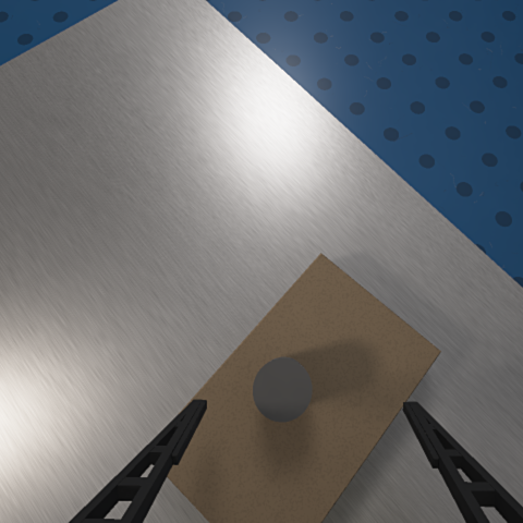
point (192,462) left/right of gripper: Left.
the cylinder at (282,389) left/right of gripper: Left.
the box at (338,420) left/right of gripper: Right.
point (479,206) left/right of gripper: Right.
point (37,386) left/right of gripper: Left.
